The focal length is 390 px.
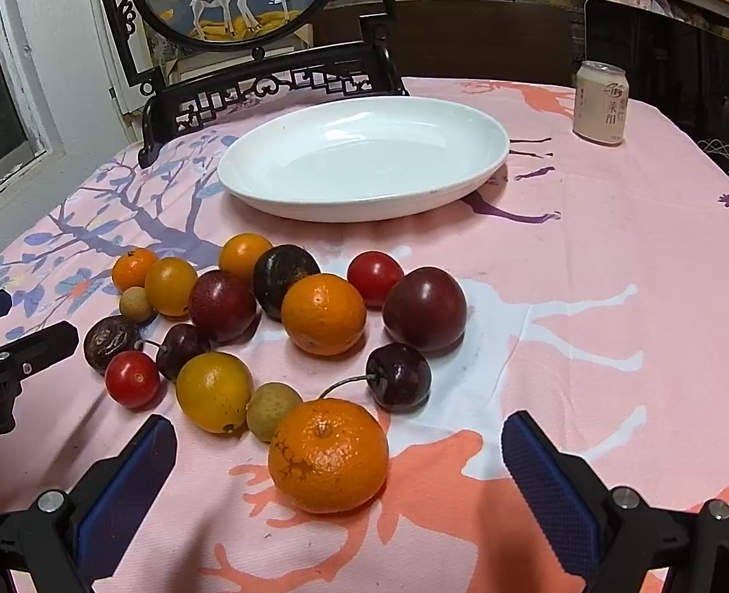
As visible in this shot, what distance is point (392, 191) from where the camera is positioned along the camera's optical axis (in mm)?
298

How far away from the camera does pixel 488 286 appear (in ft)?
0.719

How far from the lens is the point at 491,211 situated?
0.276m

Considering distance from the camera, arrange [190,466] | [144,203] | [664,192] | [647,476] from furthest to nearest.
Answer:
1. [144,203]
2. [664,192]
3. [190,466]
4. [647,476]

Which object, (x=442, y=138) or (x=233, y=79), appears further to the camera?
(x=233, y=79)

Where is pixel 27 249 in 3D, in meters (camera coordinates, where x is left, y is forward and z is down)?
(0.422, 0.354, -0.063)

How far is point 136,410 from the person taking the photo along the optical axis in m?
0.179

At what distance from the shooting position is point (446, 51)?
3.280 ft

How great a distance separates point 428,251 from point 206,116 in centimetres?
46.5

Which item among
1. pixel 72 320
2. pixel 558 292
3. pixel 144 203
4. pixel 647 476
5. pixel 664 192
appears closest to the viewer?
pixel 647 476

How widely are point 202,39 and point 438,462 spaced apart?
578 mm

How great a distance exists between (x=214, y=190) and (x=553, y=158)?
1.089 ft

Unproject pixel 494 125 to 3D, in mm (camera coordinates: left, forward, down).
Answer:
(-120, 322, -156)

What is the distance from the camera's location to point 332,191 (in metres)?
0.311

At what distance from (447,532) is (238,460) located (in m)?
0.094

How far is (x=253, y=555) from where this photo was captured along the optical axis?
121 millimetres

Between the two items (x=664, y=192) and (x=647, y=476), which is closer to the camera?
(x=647, y=476)

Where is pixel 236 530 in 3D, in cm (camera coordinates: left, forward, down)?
(5.0, 13.0, 9.3)

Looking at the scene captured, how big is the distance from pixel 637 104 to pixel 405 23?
78.7cm

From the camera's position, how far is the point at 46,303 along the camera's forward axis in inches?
10.41

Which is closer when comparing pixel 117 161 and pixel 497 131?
pixel 497 131

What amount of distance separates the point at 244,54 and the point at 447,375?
140.4 centimetres

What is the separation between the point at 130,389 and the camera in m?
0.167
